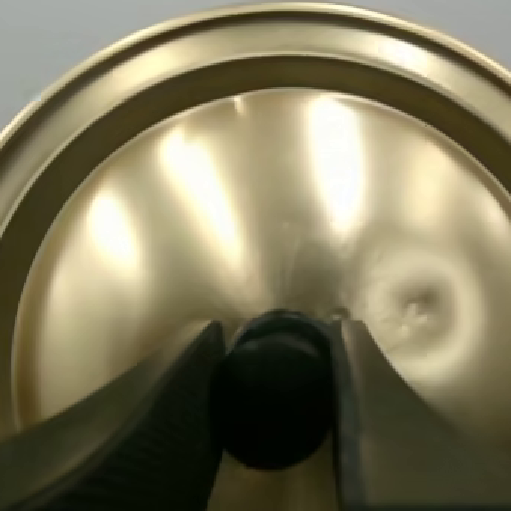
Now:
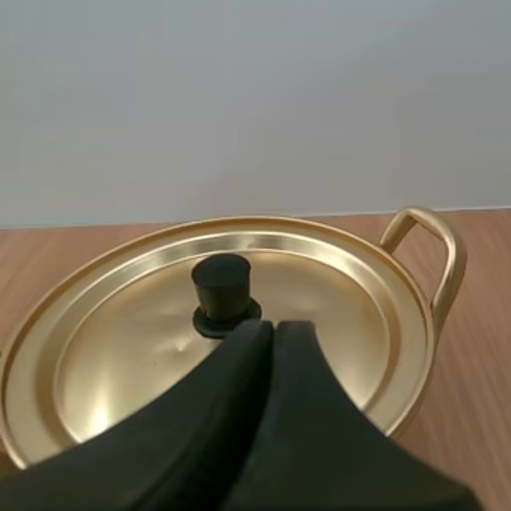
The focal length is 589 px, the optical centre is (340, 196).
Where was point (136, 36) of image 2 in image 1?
hidden
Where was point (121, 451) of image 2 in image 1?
on the gripper
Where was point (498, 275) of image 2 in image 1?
out of view
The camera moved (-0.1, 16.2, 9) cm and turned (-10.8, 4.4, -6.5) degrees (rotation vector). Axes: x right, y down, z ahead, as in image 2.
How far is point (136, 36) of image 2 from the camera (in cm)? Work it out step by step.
Match in image 1: hidden, so can't triangulate
Depth ~ 37.5 cm
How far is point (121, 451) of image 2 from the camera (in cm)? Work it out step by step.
Match in image 1: it moves with the camera, so can't triangulate
Depth ~ 6.6 cm
